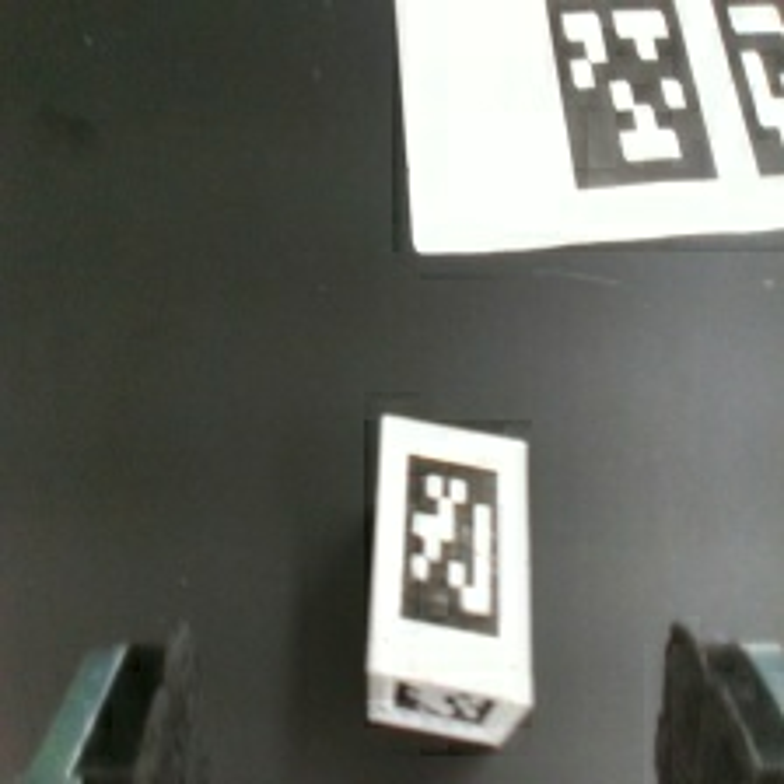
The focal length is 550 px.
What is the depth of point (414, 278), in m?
0.16
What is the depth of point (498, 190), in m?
0.17
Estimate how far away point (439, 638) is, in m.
0.10
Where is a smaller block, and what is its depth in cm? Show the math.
Pixel: (449, 603)
Opposite edges: (372, 581), (526, 581)
Size in pixels = 526 - 372 = 154 px
Physical size ≈ 3.0 cm
Depth = focal length × physical size / size in pixels = 550 × 3.0 / 154 = 10.7 cm
